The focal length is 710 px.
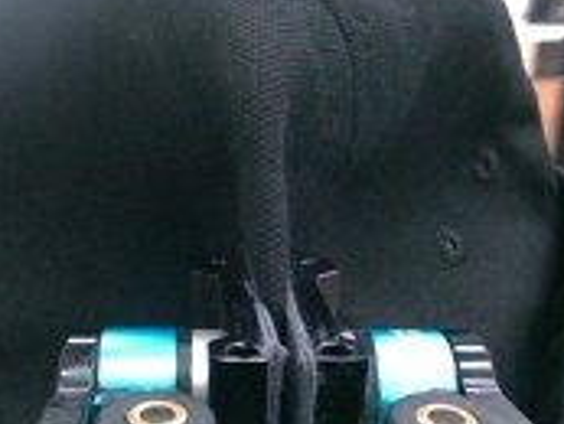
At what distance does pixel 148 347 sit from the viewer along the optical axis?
8.8 cm

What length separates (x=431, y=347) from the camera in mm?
91

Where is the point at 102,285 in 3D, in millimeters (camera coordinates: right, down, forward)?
(-35, 14, 134)

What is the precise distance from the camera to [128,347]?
0.287 feet

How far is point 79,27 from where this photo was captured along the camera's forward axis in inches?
4.92

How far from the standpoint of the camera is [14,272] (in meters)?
0.135

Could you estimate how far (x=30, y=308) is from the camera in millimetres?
133

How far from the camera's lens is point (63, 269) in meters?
0.134

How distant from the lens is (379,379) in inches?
3.42

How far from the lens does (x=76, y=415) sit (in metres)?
0.079

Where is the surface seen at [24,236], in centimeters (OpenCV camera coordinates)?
(-5.1, 0.5, 13.5)

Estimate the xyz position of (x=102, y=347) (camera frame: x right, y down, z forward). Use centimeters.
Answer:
(-2.3, 1.7, 8.7)
